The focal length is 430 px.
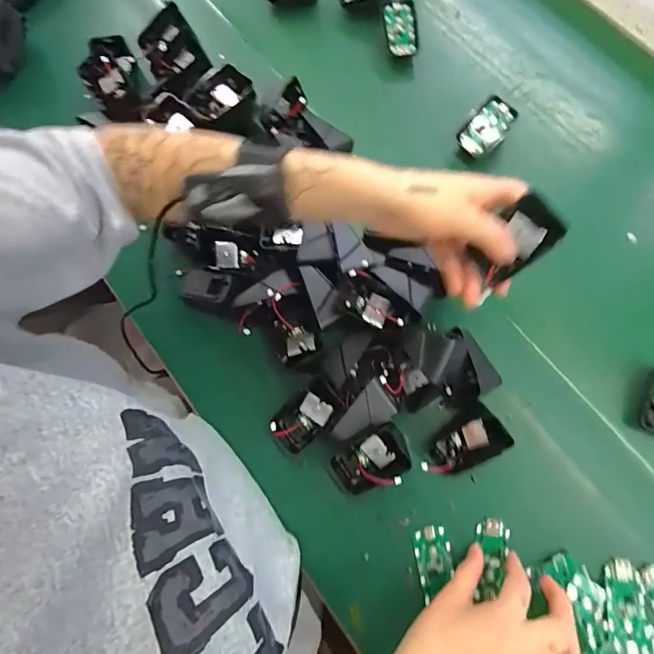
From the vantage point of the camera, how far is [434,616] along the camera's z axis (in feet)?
1.039

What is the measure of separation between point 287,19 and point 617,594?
0.761 meters

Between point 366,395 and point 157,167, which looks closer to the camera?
point 157,167

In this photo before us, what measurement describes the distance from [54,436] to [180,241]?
288mm

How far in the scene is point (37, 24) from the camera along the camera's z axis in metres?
0.662

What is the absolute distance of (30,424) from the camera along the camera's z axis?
0.236 metres

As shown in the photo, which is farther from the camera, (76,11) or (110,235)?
(76,11)

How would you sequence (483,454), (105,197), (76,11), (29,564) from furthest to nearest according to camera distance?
(76,11) → (483,454) → (105,197) → (29,564)

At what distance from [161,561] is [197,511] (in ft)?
0.125

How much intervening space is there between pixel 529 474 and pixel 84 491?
0.345 metres

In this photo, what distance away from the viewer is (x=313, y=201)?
0.329m

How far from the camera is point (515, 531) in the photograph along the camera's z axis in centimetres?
37.3

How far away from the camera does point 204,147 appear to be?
33.1cm

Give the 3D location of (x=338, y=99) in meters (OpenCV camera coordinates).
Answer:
(0.022, -0.323, 0.595)

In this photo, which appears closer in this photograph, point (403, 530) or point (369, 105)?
point (403, 530)

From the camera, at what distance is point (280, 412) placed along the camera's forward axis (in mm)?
415

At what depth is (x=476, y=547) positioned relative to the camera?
1.207ft

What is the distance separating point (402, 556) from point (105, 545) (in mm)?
253

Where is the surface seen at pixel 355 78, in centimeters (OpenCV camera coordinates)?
(4.5, -34.3, 57.3)

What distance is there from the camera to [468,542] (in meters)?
0.376

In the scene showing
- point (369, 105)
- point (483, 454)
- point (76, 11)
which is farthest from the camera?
point (76, 11)

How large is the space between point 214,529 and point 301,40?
2.026 feet

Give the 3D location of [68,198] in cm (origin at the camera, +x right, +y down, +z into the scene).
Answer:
(-16.6, -8.7, 31.1)
